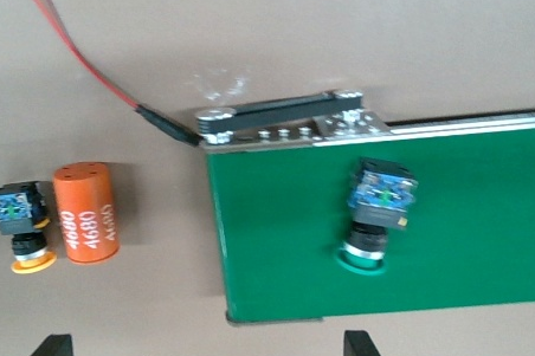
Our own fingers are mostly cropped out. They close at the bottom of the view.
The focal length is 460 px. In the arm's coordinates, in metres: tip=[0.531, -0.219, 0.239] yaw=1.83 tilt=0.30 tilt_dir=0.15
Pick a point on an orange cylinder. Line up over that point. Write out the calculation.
Orange cylinder: pixel (83, 182)
Going straight down, the gripper lands at: (233, 163)
Gap right in the image ≈ -0.123 m
Gap up in the image ≈ -0.025 m
Image right, in the arm's axes = (cos(yaw), sin(yaw)) = (cos(1.83), sin(1.83)) = (-0.256, 0.967)
Image up, in the arm's axes = (-sin(yaw), cos(yaw)) = (-0.967, -0.256)
Move = gap right * image right + gap up * image up = -0.123 * (-0.256, 0.967) + (-0.025) * (-0.967, -0.256) = (0.056, -0.113) m
Target = tip + move = (0.531, -0.219) + (0.056, -0.113) = (0.587, -0.332) m
Length of the move = sqrt(0.056^2 + (-0.113)^2) = 0.126 m
Lined up to begin with (within 0.02 m)? 0.126 >= 0.02, so no
